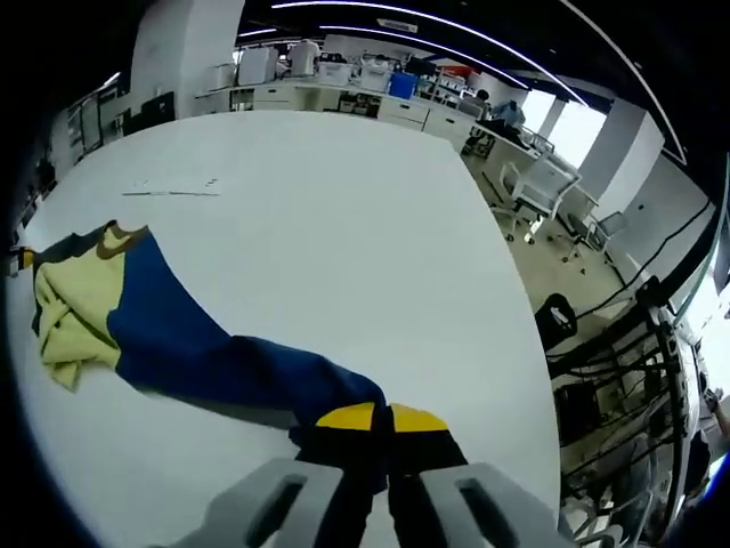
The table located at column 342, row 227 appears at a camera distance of 10.8 in.
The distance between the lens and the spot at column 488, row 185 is 105.4 in.
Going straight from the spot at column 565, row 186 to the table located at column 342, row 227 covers 86.3 in.
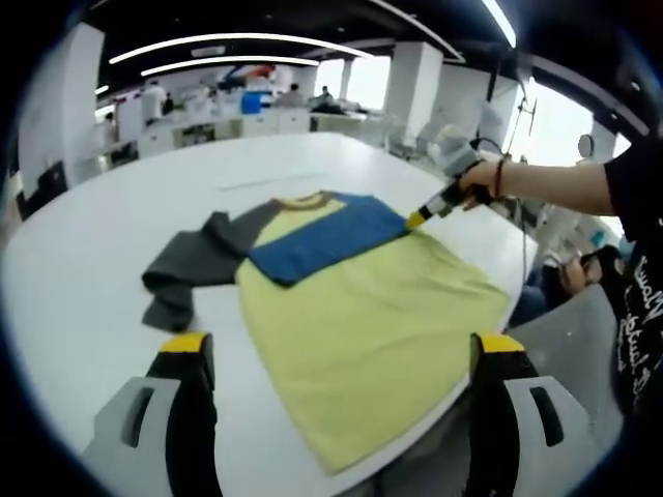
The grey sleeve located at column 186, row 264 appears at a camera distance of 10.5 in.
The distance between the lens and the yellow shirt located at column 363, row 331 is 9.3 in.
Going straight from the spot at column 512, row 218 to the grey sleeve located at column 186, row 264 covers 90.6 in.
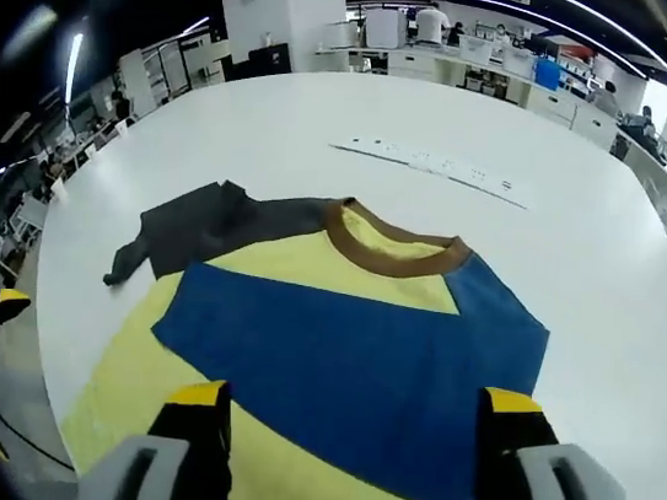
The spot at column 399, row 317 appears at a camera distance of 7.0 in.
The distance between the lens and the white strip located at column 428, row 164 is 12.5 in.
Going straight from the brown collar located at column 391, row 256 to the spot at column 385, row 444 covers 5.8 in.
